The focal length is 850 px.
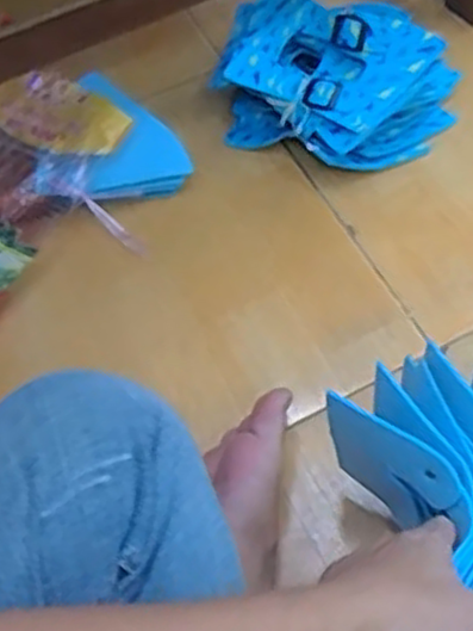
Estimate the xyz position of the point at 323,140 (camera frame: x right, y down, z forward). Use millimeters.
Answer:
(79, -159, 759)

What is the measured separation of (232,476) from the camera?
59.8 cm

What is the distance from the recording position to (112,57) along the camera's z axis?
925 mm

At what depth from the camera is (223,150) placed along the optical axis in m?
0.840

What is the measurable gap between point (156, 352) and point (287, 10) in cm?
34.5

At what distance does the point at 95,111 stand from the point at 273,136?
0.549 ft

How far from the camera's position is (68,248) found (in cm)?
77.7

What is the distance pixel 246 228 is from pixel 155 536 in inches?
15.28

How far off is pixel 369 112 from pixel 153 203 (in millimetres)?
223

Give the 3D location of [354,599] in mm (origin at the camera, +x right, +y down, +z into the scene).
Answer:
(56, 132, 403)

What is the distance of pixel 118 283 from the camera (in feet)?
2.512

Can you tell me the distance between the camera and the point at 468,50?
0.859 metres

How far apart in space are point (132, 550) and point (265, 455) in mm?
171

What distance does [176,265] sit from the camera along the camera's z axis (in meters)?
0.774

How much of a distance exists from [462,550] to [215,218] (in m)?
0.416

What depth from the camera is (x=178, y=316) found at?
738 millimetres

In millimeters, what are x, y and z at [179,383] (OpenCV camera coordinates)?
(-44, 53, 700)

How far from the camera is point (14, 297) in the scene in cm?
75.7
